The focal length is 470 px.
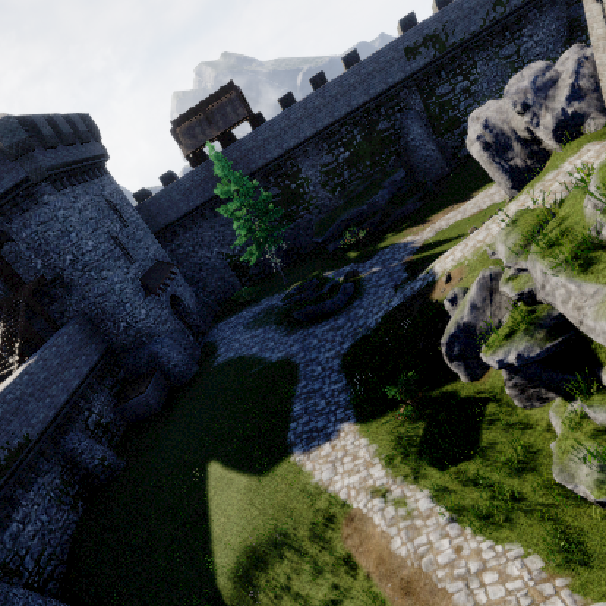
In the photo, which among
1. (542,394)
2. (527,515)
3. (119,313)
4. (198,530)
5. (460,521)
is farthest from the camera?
(119,313)

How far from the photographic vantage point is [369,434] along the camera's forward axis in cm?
1551

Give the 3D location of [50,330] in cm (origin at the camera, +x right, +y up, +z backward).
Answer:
(-1608, -185, -2944)

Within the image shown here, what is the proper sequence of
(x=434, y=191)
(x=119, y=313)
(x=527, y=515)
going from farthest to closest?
(x=434, y=191)
(x=119, y=313)
(x=527, y=515)

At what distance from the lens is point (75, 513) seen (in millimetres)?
20778

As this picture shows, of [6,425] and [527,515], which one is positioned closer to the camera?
[527,515]

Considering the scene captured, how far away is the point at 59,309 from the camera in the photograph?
2897 cm

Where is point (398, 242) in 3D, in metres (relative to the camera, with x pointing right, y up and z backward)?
(6.15, 3.71, -31.20)

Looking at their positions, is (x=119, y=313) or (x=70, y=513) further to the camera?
(x=119, y=313)

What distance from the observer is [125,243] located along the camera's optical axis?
3188 cm

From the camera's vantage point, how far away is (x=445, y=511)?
37.3 feet

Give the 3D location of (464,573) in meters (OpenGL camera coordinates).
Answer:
(3.59, -6.01, -9.77)

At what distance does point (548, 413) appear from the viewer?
40.2 ft

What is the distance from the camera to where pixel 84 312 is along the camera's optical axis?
28965 mm

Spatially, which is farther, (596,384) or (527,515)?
(596,384)

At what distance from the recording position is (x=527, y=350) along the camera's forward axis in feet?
38.1

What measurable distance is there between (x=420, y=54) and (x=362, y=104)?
517 centimetres

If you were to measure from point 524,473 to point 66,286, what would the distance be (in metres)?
26.6

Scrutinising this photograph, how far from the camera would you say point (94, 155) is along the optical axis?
109 feet

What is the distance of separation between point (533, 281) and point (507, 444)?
4.33 metres

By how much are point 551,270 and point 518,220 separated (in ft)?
12.7

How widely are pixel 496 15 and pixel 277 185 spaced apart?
19449 mm

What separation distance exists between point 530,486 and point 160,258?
1221 inches
